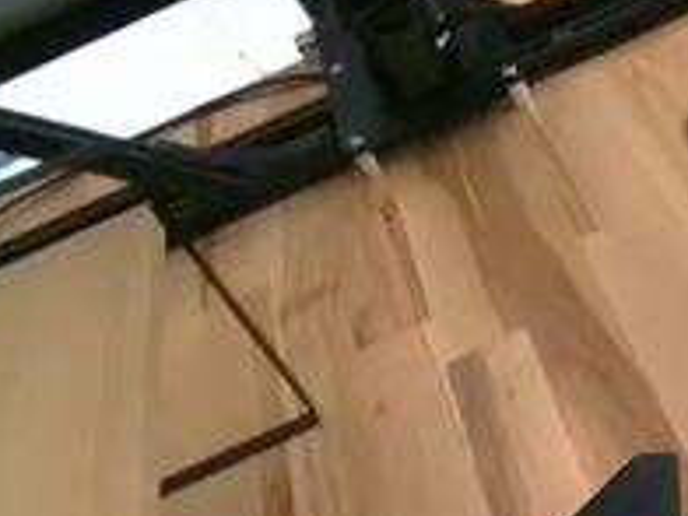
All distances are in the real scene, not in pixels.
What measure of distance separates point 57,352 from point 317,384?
0.18 meters

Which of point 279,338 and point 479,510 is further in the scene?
point 279,338

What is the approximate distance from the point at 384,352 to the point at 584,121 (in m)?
0.20

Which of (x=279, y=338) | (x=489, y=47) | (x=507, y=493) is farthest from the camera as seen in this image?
(x=489, y=47)

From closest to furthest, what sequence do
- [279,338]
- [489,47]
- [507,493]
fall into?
1. [507,493]
2. [279,338]
3. [489,47]

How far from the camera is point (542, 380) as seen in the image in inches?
21.19

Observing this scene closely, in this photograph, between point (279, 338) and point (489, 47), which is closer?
point (279, 338)

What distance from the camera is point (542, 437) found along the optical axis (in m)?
0.51

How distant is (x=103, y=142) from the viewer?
0.75 metres

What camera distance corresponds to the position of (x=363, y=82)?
0.79m

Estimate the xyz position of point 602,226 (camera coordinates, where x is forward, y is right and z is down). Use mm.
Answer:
(604, 138, -18)

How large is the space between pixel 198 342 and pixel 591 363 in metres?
0.25

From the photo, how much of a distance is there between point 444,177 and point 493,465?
0.797 feet

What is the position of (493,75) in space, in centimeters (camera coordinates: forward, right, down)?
(73.5, 9.6, -11.7)

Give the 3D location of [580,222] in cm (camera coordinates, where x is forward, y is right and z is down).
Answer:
(61.6, 12.9, -2.0)

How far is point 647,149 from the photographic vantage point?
637 millimetres

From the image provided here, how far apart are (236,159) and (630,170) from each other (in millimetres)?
271

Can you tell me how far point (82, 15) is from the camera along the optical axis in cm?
110.4

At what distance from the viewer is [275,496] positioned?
0.57 meters

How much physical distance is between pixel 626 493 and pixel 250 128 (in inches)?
29.49

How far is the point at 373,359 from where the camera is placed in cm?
61.0

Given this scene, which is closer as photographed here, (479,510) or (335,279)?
(479,510)

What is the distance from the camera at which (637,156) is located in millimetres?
636
